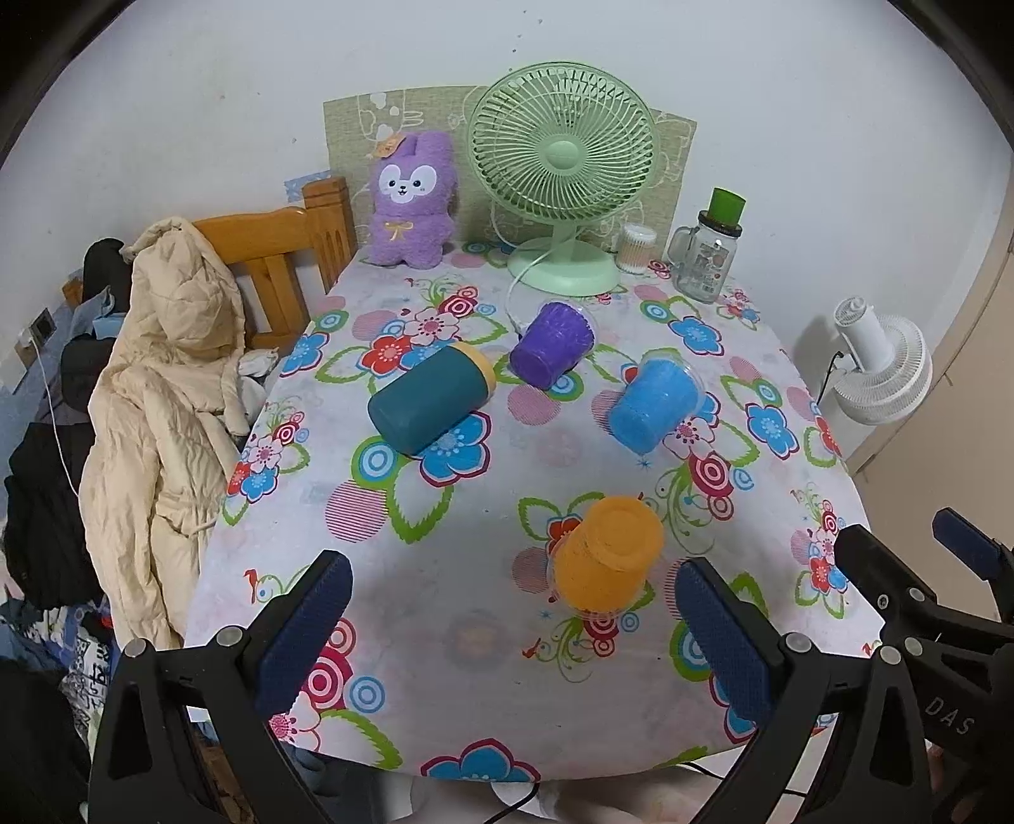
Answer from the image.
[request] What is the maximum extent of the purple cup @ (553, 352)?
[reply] Roughly 9.1 centimeters.
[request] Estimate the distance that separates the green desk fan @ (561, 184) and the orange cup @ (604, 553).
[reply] Roughly 37.9 centimeters.
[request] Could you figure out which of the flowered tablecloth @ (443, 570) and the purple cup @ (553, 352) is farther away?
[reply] The purple cup.
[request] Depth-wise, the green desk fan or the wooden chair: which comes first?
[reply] The green desk fan.
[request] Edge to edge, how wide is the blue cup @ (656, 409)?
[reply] Roughly 6.0 centimeters.
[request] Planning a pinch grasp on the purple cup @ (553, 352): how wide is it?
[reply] Roughly 6.3 centimeters.
